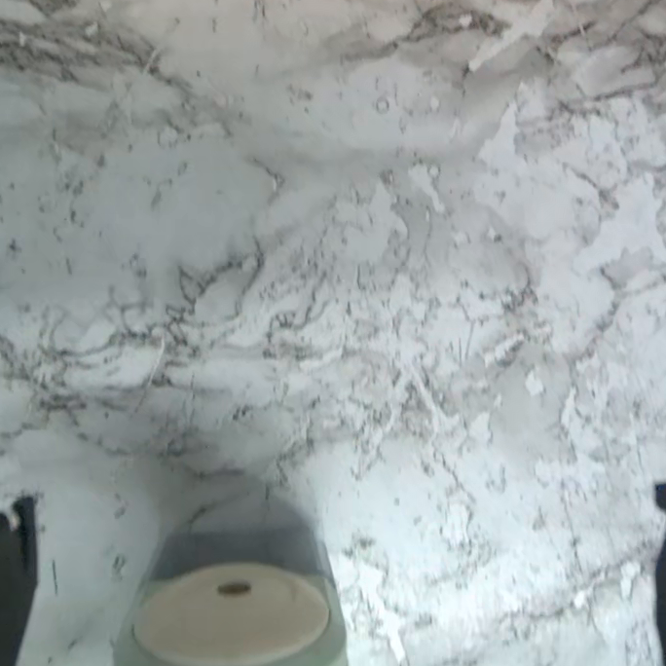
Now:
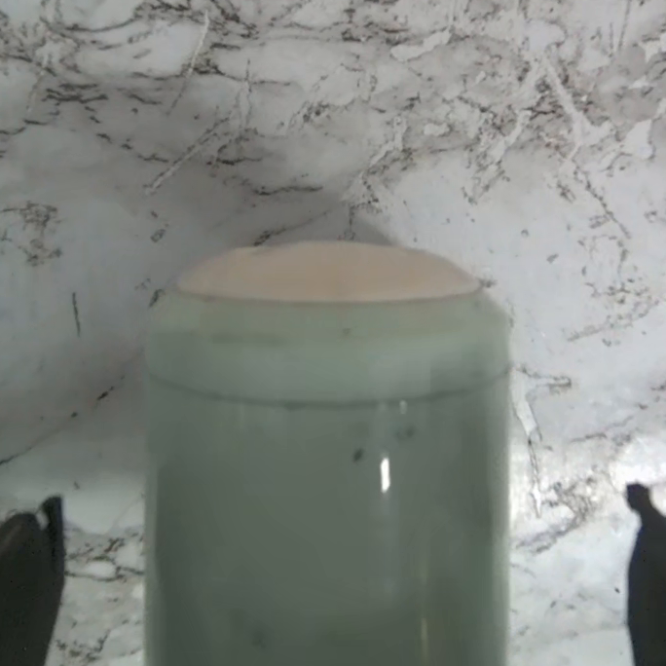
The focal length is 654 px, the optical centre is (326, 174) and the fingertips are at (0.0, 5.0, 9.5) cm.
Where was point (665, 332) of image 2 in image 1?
[502, 576]
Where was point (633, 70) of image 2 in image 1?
[476, 374]
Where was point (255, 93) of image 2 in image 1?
[197, 399]
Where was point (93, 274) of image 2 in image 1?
[69, 545]
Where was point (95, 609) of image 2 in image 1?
out of view
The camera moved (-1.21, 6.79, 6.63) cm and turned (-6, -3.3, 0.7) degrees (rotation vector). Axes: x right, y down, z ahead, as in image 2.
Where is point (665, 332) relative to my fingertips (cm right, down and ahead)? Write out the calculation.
Same point in image 1: (502, 576)
Lens distortion: small, but non-square pixels can throw off triangulation
Estimated depth ~ 17.0 cm
Right of the camera ~ 8.8 cm
Down from the camera ~ 3.8 cm
From the fingertips = (right, down, depth) - fingertips = (8.8, 3.8, 17.0) - (0.0, 5.0, 9.5) = (8.8, -1.2, 7.5) cm
Between the fingers? no
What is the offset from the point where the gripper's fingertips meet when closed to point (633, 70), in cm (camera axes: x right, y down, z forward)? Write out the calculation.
Same point in image 1: (476, 374)
Lens distortion: small, but non-square pixels can throw off triangulation
Estimated depth ~ 17.2 cm
Right of the camera = (x - centre x) * depth / focal length = (633 - 326) * 17.2 / 654 = 8.1 cm
Down from the camera = (y - centre y) * depth / focal length = (70 - 174) * 17.2 / 654 = -2.7 cm
From the fingertips = (right, down, depth) - fingertips = (8.1, -2.7, 17.2) - (0.0, 5.0, 9.5) = (8.1, -7.7, 7.7) cm
Between the fingers? no
